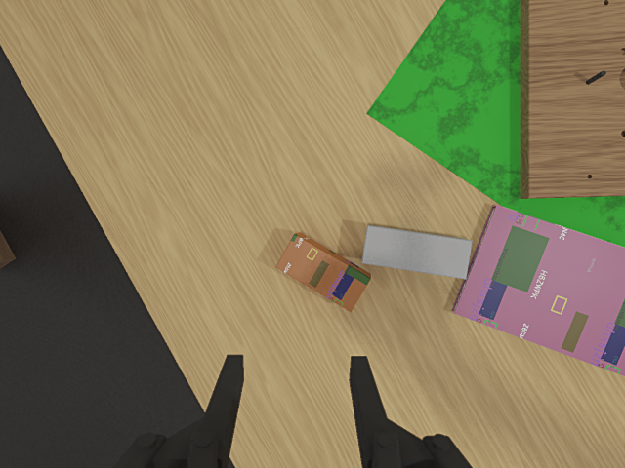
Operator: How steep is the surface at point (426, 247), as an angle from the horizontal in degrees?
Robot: 0
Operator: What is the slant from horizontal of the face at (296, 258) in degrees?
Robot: 0
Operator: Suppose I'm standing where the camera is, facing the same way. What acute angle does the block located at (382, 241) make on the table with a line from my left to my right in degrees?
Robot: 8
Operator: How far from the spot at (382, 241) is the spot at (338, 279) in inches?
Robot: 2.3
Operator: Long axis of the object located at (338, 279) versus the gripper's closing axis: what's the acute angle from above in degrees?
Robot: 29
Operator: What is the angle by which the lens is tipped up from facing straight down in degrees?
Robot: 8
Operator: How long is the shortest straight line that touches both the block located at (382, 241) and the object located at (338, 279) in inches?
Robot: 0.4
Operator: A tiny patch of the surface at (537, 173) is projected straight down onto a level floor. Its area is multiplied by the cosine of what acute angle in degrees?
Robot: 0
